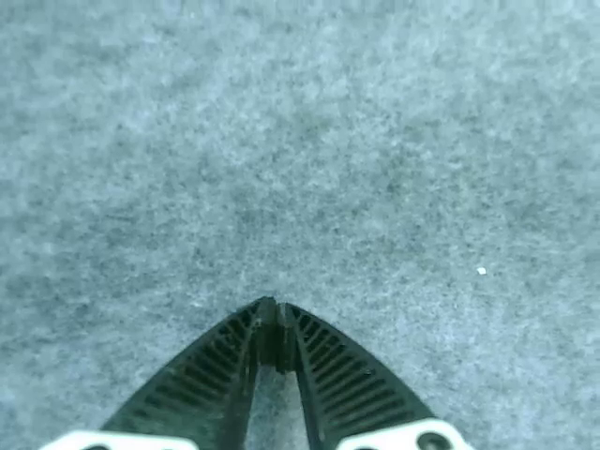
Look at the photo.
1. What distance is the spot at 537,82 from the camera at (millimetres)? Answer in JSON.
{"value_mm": 132}
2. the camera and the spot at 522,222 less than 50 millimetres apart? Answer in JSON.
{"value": false}
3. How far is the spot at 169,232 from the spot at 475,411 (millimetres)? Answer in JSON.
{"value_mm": 110}
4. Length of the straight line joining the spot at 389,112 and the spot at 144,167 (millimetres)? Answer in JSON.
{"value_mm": 77}
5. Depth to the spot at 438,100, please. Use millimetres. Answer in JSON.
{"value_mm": 129}
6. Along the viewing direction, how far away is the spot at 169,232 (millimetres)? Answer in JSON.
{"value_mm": 129}
